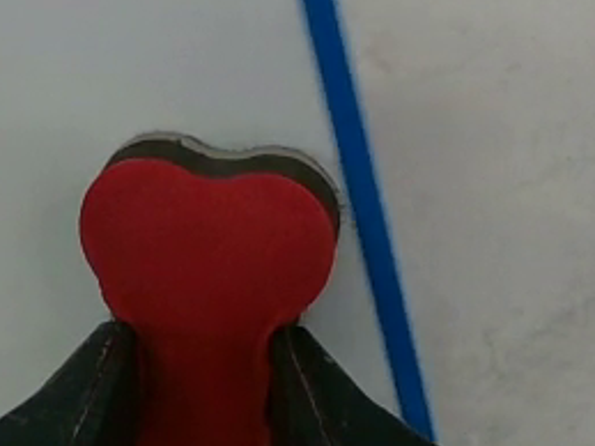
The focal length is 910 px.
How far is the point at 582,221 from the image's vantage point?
25.2cm

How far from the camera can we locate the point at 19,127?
0.136 meters

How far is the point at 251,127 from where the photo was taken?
14.3 cm

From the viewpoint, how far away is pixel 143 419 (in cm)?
14.2

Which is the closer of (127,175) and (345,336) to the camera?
(127,175)

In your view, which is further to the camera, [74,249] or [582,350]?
[582,350]

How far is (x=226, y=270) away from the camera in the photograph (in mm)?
135

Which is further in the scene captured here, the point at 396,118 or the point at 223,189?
the point at 396,118

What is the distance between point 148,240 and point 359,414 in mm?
47

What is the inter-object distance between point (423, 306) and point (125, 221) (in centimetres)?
12.9

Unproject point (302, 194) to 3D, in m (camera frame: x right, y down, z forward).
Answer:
(0.000, -0.004, 0.132)

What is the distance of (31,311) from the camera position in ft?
0.501

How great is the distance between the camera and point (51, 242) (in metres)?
0.147

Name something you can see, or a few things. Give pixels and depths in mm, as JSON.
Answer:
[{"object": "red eraser", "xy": [207, 270], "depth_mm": 135}]

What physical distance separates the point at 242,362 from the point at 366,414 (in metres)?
0.040

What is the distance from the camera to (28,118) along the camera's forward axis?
136 millimetres

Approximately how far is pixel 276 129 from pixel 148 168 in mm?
23

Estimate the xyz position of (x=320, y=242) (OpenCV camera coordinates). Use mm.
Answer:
(3, 3, 134)
